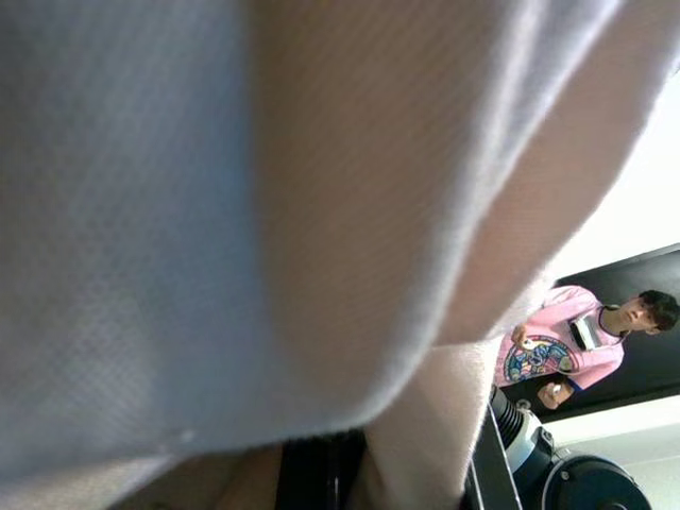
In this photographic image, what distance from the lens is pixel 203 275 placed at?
0.069m

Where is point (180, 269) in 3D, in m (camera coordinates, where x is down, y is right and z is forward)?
(0.003, -0.026, 0.067)

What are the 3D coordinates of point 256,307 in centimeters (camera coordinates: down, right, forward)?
(0.9, -1.5, 7.3)

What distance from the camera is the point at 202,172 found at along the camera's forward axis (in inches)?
2.59

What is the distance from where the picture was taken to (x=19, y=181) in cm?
6.1

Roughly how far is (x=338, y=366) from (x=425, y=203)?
0.033 m

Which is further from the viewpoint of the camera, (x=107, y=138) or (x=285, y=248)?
(x=285, y=248)

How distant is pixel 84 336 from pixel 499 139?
76 mm

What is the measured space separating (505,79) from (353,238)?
3.9 cm

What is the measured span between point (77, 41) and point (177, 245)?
2.9 centimetres

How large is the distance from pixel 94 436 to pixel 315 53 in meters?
0.073

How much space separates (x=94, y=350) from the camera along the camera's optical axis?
0.217ft

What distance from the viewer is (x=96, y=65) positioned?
5.7cm

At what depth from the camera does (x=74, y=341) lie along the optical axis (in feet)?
0.213

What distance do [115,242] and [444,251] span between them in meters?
0.048

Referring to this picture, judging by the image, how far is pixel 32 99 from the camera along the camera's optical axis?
0.198 feet

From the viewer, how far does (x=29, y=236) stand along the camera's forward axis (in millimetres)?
60

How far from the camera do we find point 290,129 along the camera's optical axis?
8.3 centimetres

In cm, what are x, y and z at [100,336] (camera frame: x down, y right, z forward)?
(1.3, -3.7, 6.6)
